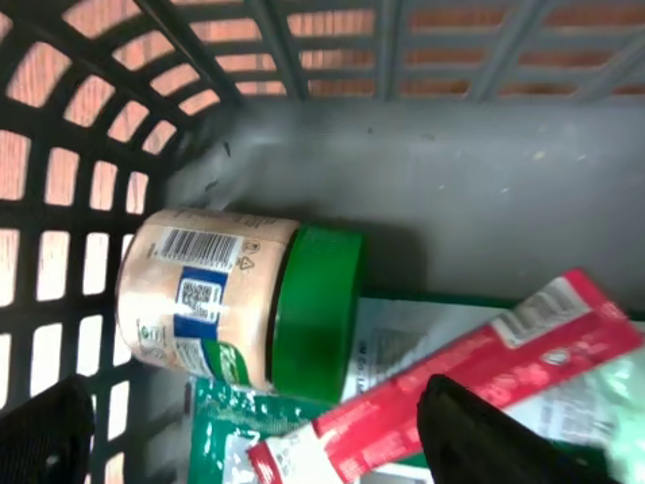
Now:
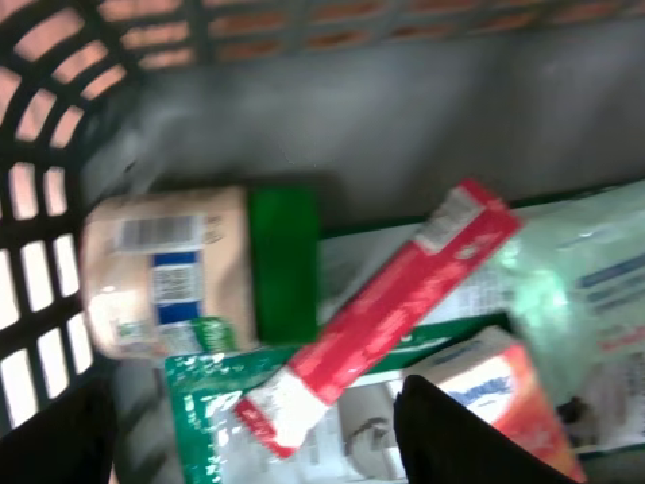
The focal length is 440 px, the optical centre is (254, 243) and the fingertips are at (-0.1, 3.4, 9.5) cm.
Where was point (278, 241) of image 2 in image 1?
[308, 284]
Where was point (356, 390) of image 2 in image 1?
[382, 477]
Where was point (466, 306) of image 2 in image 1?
[545, 424]
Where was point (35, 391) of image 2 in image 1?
[61, 366]
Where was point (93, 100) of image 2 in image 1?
[189, 117]
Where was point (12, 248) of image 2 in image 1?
[75, 233]
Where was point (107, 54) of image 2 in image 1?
[198, 76]
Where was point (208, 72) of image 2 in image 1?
[302, 106]
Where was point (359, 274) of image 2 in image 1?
[418, 347]
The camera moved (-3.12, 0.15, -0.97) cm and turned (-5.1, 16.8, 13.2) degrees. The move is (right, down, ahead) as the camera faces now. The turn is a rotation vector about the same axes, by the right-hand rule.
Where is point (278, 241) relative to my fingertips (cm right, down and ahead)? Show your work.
Same point in image 1: (308, 284)
Lens distortion: small
With the camera's turn undone = (308, 284) rotated by (5.1, -16.8, -13.2) degrees = (183, 246)
Parallax in x = 183 - 278 = -95 px
Pixels from centre = 183 - 254 = -71 px
Depth = (focal length × move right - pixels from centre × move ahead) / parallax = (440 × (-3.12) - (-71) × (-0.97)) / (-95) = (-1372.8 - 68.87) / (-95) = -1441.67 / (-95) = 15.2 cm
Right of the camera = (x - centre x) × depth / focal length = (278 - 254) × 15.2 / 440 = 0.8 cm
Down from the camera = (y - centre y) × depth / focal length = (241 - 243) × 15.2 / 440 = -0.1 cm
Offset = (right, down, depth) - fingertips = (0.8, -0.1, 15.2) - (-0.1, 3.4, 9.5) = (0.9, -3.5, 5.7) cm
Would closing now pinch that exact spot? no
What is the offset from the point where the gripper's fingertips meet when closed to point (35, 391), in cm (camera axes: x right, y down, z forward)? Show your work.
Same point in image 1: (61, 366)
Lens distortion: small
With the camera's turn undone = (61, 366) rotated by (5.1, -16.8, -13.2) degrees = (-74, 407)
Parallax in x = -74 - 35 = -109 px
Pixels from centre = -74 - 254 = -328 px
Depth = (focal length × move right - pixels from centre × move ahead) / parallax = (440 × (-3.12) - (-328) × (-0.97)) / (-109) = (-1372.8 - 318.16) / (-109) = -1690.96 / (-109) = 15.5 cm
Right of the camera = (x - centre x) × depth / focal length = (35 - 254) × 15.5 / 440 = -7.7 cm
Down from the camera = (y - centre y) × depth / focal length = (391 - 243) × 15.5 / 440 = 5.2 cm
Offset = (right, down, depth) - fingertips = (-7.7, 5.2, 15.5) - (-0.1, 3.4, 9.5) = (-7.6, 1.8, 6.0) cm
Would closing now pinch that exact spot? no
